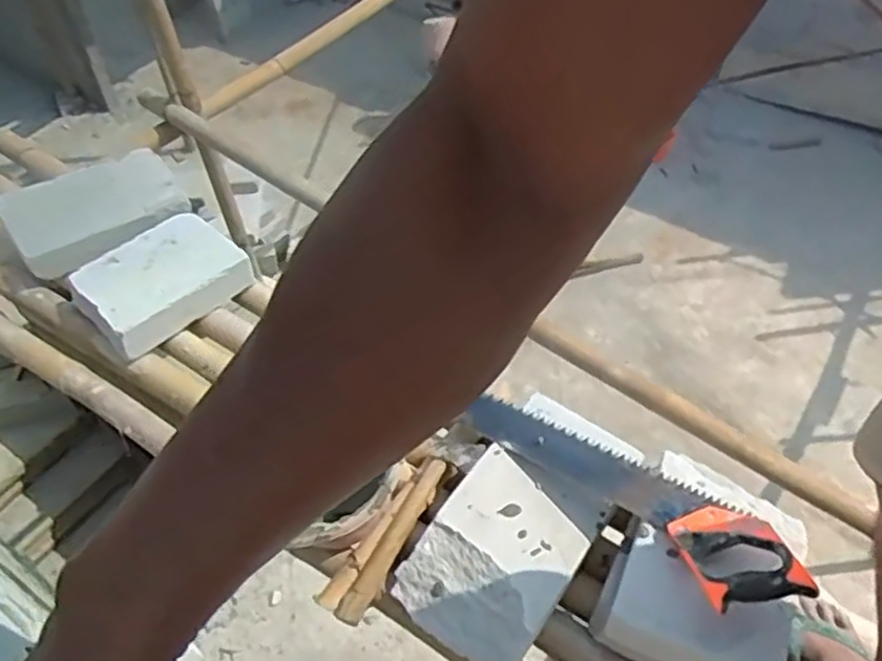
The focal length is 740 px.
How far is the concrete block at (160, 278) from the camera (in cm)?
137.3
